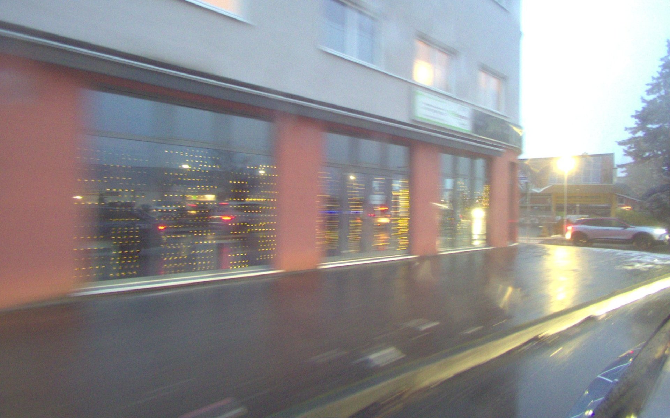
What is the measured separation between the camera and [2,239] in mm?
4174

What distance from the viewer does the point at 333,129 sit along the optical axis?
7.49m

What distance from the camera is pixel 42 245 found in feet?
14.5

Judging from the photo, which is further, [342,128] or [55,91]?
[342,128]

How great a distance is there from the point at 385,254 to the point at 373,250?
1.25 ft

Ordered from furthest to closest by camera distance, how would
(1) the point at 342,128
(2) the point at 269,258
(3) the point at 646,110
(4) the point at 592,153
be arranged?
(4) the point at 592,153 → (3) the point at 646,110 → (1) the point at 342,128 → (2) the point at 269,258

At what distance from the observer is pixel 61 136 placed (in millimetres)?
4520

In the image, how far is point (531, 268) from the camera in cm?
751

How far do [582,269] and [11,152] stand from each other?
33.0 ft

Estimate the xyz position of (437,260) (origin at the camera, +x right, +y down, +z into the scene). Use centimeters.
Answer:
(285, 141, 923)

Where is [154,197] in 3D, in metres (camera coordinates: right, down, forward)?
(-2.73, -0.11, 5.37)

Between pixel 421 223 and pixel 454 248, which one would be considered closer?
pixel 421 223

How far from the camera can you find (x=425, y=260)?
900 cm

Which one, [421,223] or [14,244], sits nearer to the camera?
[14,244]

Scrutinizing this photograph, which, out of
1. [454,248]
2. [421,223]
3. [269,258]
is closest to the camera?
[269,258]

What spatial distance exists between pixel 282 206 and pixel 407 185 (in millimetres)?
3881

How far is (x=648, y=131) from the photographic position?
2644 cm

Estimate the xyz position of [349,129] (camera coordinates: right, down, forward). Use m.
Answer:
(0.43, -1.62, 7.71)

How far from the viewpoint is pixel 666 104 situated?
24.4 metres

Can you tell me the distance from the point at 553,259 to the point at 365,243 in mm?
4994

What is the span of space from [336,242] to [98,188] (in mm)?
4655

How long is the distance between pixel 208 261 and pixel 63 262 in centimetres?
211

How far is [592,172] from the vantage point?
1908 inches
